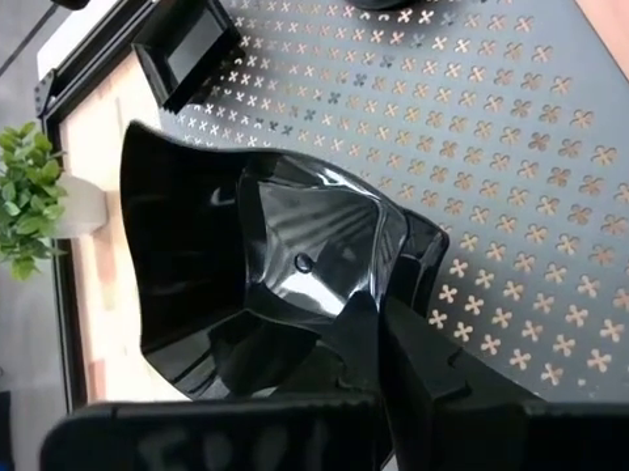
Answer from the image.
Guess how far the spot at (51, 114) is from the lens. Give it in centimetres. 77.2 cm
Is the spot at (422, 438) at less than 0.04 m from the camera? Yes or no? No
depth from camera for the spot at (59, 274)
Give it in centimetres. 68.5 cm
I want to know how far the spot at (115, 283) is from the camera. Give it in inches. 25.0 in
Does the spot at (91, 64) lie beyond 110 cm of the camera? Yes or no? No
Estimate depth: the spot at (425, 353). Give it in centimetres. 7.2 cm
